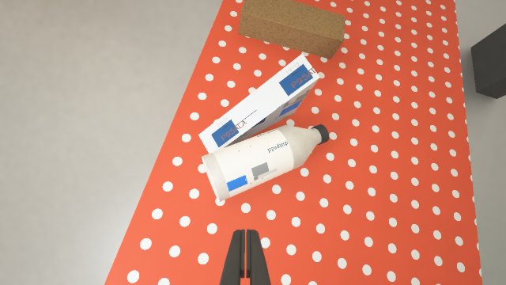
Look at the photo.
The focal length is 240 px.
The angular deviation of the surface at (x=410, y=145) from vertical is 90°.
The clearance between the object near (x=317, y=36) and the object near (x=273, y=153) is 0.169 metres.
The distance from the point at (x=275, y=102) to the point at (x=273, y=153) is 0.075 metres.
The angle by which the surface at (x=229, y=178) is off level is 25°.
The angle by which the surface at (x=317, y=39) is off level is 90°.
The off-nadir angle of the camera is 21°.
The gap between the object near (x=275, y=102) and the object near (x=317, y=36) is 0.109 metres.
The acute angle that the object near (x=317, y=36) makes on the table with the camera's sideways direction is 11°.
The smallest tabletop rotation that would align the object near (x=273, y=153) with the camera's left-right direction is 25°.
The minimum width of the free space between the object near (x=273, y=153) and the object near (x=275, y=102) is 0.010 metres.
